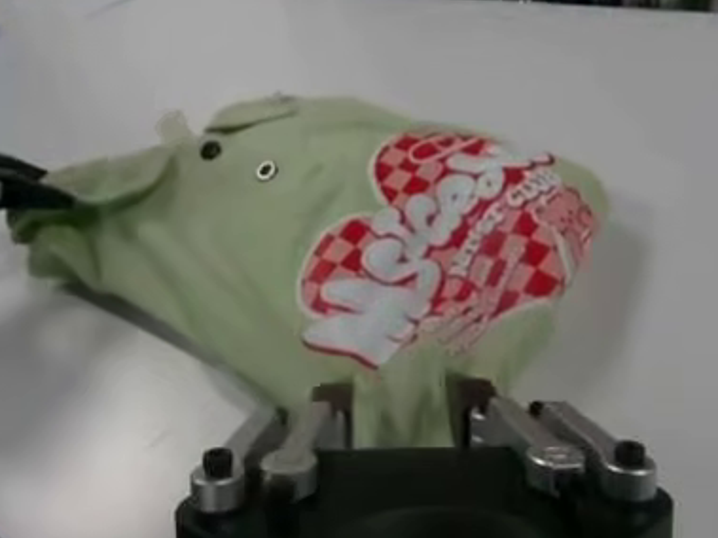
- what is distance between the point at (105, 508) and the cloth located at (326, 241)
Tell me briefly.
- Around 15.5 cm, point to point.
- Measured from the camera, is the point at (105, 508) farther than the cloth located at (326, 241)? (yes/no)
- No.
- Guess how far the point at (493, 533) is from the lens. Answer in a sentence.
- That's 14.1 cm.
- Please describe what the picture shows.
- The picture shows a robotic gripper in the foreground and a crumpled green garment with a red-and-white checkered graphic, while a dark object touches the garment at the left edge.
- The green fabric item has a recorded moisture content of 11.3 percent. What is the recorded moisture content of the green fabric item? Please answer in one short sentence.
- The recorded moisture content of the green fabric item is 11.3 percent.
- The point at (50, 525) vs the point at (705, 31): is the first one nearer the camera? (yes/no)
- Yes.
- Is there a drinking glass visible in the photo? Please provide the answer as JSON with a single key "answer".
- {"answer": "no"}
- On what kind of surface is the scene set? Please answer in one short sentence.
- The scene is set on a smooth, whitish surface.
